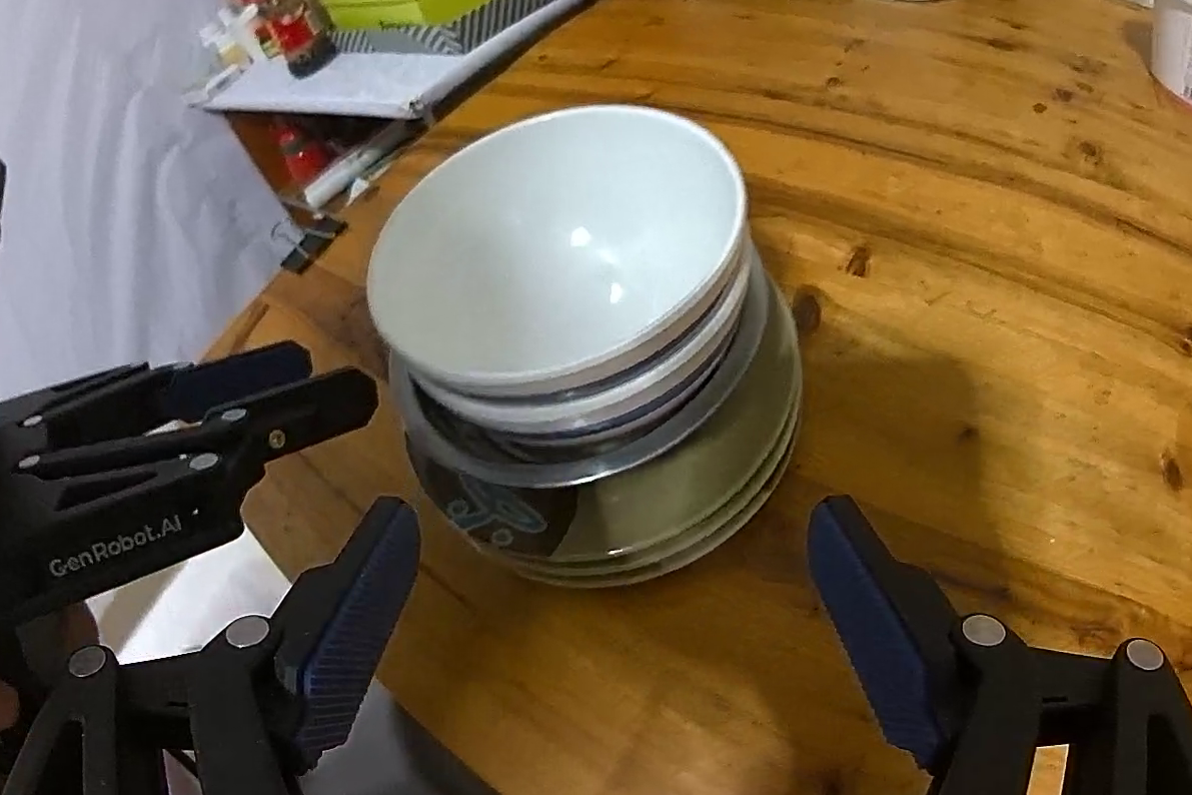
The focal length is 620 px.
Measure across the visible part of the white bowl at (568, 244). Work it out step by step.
Actual size ~ 10.7 cm
Edges: (384, 339), (735, 163)
Apparent size = sqrt((735 - 384)**2 + (339 - 163)**2) = 393 px
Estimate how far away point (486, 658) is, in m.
0.193
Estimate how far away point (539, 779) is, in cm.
16.2
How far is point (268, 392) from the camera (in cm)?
15.0
